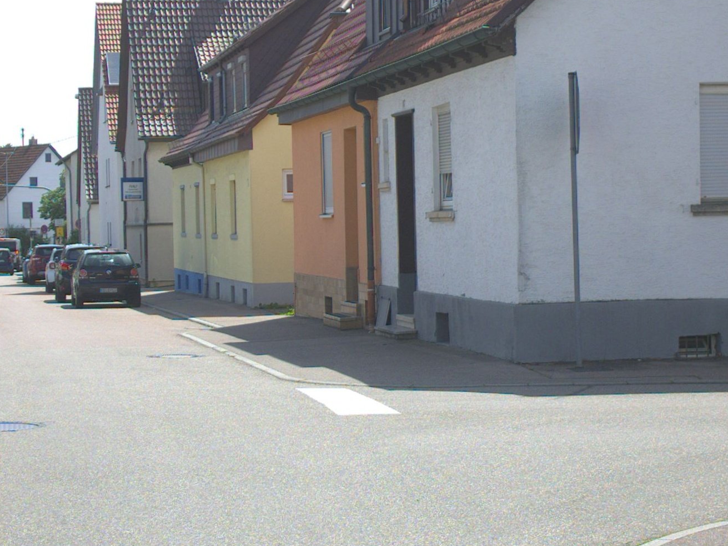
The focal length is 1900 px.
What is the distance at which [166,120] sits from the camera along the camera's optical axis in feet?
210

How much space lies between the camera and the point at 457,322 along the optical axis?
2514 cm

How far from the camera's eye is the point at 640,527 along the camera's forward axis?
10.5 m

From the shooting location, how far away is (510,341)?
22362 millimetres

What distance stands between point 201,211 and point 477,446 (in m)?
41.2

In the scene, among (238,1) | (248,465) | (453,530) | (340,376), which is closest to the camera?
(453,530)

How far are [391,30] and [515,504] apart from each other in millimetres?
20326

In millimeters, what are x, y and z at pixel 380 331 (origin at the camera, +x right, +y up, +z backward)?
(252, -882, -28857)

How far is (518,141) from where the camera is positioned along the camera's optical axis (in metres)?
21.9

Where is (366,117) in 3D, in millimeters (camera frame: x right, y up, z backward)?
(34, 2463, -30365)

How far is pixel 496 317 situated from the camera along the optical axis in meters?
23.0

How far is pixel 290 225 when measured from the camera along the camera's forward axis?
4137 cm

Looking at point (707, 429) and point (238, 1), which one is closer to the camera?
point (707, 429)

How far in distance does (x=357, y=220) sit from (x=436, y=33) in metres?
6.00

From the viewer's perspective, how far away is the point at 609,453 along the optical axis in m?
13.4

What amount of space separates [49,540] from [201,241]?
44.5 meters

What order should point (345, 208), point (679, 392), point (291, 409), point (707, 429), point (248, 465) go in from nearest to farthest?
point (248, 465) < point (707, 429) < point (291, 409) < point (679, 392) < point (345, 208)

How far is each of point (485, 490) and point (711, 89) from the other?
1109 centimetres

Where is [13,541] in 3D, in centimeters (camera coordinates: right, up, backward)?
(-179, -136, -967)

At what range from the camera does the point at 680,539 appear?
33.3 feet

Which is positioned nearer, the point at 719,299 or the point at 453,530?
the point at 453,530

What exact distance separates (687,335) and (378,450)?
881 centimetres

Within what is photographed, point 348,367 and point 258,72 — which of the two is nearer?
point 348,367
